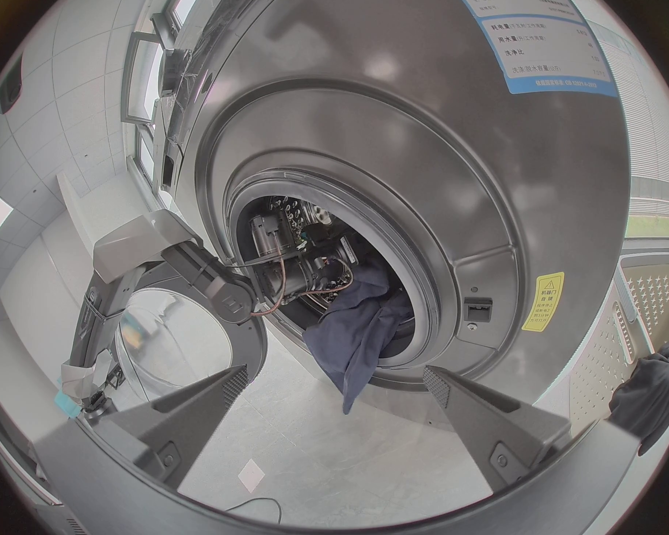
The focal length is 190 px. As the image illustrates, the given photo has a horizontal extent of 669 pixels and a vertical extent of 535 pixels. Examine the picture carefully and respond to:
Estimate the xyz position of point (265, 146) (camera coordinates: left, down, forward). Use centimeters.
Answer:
(5.9, -10.4, 14.0)

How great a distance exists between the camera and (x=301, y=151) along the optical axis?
0.13 meters

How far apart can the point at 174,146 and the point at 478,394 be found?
1.248 feet

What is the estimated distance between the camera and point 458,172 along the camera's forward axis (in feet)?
0.27

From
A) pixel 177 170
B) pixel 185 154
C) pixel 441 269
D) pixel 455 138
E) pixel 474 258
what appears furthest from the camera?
pixel 177 170

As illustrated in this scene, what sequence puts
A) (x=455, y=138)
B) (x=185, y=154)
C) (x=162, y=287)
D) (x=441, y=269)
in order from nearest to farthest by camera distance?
(x=455, y=138), (x=441, y=269), (x=185, y=154), (x=162, y=287)

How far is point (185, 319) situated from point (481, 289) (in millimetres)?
473

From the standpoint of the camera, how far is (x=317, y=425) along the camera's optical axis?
0.50 meters

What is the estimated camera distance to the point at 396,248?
134 mm

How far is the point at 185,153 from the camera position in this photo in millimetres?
189

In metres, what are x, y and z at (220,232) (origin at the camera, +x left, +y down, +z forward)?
(0.201, -0.064, 0.299)

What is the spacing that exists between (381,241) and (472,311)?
0.09m

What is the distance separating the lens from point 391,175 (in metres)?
0.11

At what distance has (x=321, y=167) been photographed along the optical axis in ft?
0.43

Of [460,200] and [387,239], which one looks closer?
[460,200]

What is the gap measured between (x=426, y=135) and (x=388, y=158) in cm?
2.7

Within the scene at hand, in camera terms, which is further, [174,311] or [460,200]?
[174,311]

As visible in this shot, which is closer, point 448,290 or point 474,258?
point 474,258

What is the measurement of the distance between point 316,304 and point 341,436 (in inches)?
16.66

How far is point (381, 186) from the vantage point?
11.7cm

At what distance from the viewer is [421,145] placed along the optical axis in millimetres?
84

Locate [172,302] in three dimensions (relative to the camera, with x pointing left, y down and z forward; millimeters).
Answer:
(327, 69, 303)

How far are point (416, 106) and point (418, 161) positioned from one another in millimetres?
30
